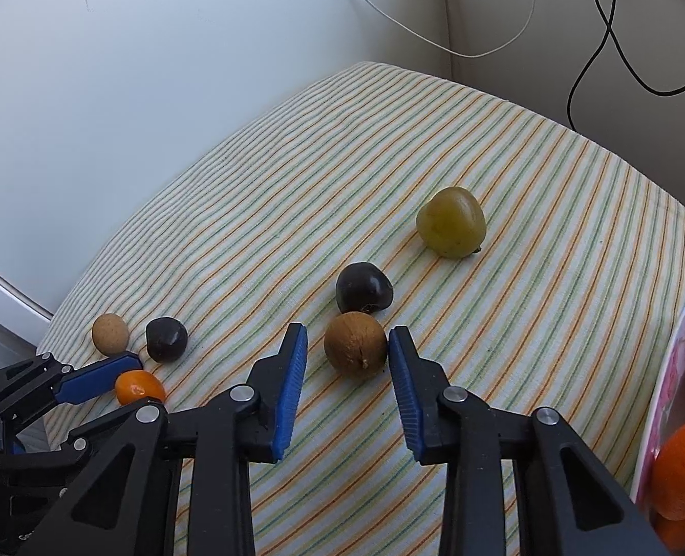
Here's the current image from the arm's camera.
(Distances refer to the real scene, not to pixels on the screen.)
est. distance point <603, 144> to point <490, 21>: 21.7 centimetres
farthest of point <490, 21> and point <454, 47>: point <454, 47>
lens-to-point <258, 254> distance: 17.1 centimetres
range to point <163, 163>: 23.1 centimetres
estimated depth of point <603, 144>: 27.5 centimetres
